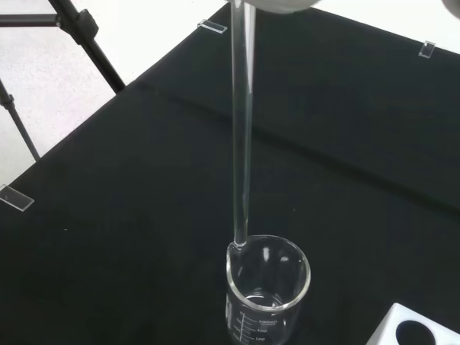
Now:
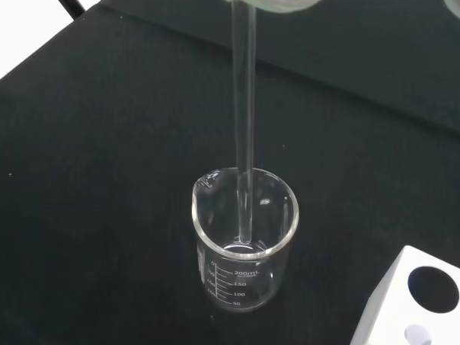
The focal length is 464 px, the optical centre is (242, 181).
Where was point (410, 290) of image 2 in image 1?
[397, 339]
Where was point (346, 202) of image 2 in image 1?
[347, 261]
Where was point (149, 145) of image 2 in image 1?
[181, 207]
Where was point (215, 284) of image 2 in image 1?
[240, 330]
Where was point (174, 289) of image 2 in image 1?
[203, 332]
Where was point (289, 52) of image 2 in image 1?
[298, 127]
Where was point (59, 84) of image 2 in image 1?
[105, 151]
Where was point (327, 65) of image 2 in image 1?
[331, 140]
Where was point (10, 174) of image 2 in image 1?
[66, 230]
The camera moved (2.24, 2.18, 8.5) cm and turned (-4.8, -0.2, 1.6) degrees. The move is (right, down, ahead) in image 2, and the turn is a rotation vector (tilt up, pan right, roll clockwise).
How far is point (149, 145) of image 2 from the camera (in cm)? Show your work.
Match in image 1: (181, 207)
Lens distortion: small
With the camera's turn undone = (181, 207) rotated by (4.8, 0.2, -1.6) degrees = (183, 170)
Parallax in x = 183 − 149 = 34 px
Pixels from centre = 183 − 242 = -59 px
Depth = (focal length × move right − pixels from centre × move ahead) ÷ parallax = (464 × 2.24 − (-59) × 8.5) ÷ 34 = (1039.36 − (-501.5)) ÷ 34 = 1540.86 ÷ 34 = 45.3 cm
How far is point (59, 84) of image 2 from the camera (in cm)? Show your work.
Match in image 1: (105, 151)
Lens distortion: small
With the camera's turn undone = (105, 151) rotated by (4.8, 0.2, -1.6) degrees = (104, 116)
Parallax in x = 104 − 59 = 45 px
Pixels from centre = 104 − 242 = -138 px
Depth = (focal length × move right − pixels from centre × move ahead) ÷ parallax = (464 × 2.24 − (-138) × 8.5) ÷ 45 = (1039.36 − (-1173)) ÷ 45 = 2212.36 ÷ 45 = 49.2 cm
